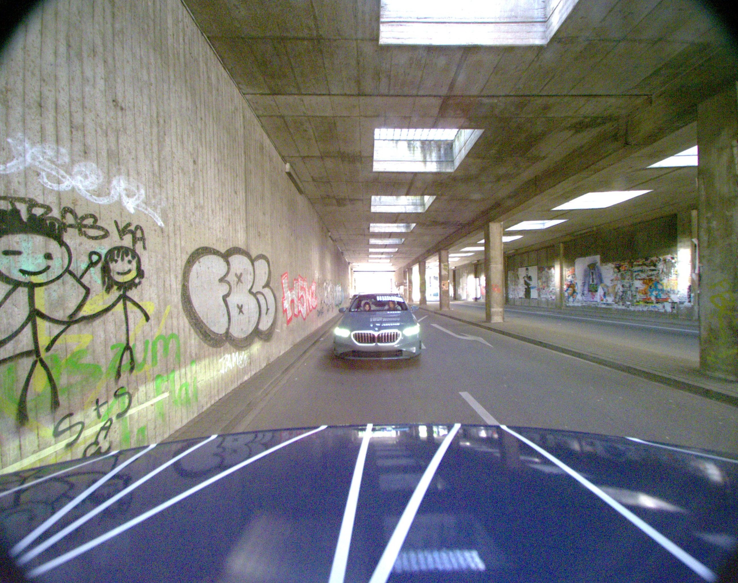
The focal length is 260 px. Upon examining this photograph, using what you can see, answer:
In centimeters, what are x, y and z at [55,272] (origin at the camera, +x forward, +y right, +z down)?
(178, -217, -15)

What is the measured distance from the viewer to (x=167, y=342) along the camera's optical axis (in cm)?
275

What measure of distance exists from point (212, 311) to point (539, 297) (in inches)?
897

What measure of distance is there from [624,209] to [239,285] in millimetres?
15209

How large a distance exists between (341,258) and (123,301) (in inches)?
767

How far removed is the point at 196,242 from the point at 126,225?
92 centimetres

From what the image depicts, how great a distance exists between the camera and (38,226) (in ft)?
5.53

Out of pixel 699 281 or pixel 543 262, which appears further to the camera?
pixel 543 262

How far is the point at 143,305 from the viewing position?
2.47 m

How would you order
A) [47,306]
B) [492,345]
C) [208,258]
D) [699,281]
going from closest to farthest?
[47,306] → [208,258] → [699,281] → [492,345]

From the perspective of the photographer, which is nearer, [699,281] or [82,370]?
[82,370]

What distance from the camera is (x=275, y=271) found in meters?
6.08

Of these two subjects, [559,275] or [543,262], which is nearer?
[559,275]

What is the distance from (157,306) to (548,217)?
14.4m

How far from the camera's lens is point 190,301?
3.12 metres

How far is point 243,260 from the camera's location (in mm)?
4430

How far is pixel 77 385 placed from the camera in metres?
1.89

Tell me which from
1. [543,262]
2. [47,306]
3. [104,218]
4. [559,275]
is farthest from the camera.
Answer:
[543,262]

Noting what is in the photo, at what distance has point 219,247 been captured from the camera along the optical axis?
12.4 feet

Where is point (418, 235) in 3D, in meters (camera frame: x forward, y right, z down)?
(15.27, 2.86, -3.44)

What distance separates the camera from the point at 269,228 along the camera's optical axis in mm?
5675

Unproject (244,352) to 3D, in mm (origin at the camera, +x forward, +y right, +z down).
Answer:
(4384, -2133, 981)

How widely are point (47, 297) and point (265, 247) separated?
389cm
